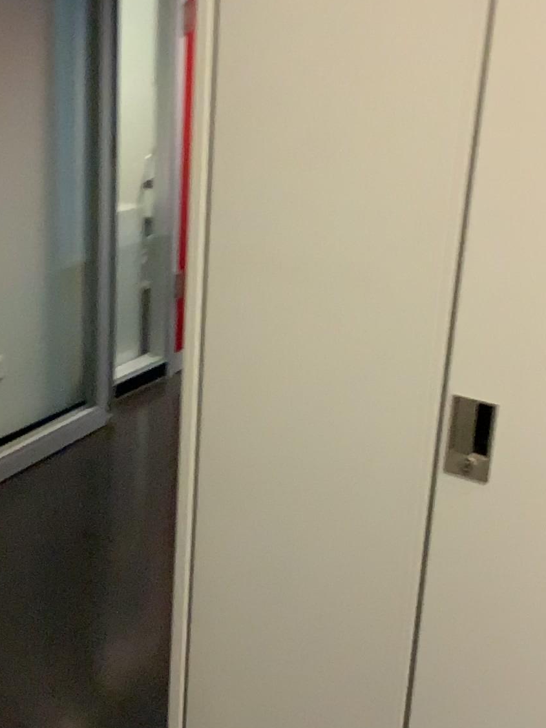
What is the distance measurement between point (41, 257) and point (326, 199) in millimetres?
2261

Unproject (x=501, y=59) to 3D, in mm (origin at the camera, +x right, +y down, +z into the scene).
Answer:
(325, -435, 1454)

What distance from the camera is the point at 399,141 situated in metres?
1.57

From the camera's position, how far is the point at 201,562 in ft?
6.48

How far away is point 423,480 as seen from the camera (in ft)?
5.55

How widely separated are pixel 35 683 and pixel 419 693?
1.09 metres

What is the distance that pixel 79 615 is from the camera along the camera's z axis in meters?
2.79

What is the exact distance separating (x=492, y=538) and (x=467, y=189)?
22.0 inches

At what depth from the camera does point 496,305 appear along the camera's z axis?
5.10 ft

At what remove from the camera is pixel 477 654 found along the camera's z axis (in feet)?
5.68

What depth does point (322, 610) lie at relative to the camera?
188 cm

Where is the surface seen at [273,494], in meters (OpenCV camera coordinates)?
(0.00, 0.23, 1.86)

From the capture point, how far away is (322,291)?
1.71 meters

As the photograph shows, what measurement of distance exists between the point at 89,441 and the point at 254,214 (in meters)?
2.28

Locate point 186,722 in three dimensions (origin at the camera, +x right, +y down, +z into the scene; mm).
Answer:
(-178, 736, 2151)

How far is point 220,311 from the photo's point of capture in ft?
5.93
